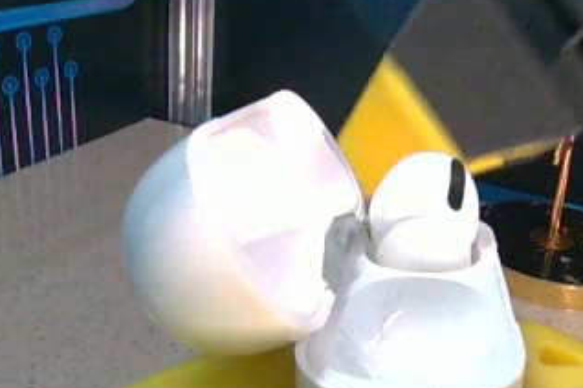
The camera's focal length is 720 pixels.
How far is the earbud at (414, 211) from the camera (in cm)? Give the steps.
True span ≈ 1.2 cm
Edge pixels: (369, 211), (477, 211)
Span in pixels = 477 − 369 = 108 px
Distance from the camera = focal length × true span / span in pixels = 720 × 1.2 / 108 = 8.0 cm
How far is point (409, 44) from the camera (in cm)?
18.9
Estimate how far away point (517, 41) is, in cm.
19.0
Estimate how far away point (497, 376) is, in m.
0.061
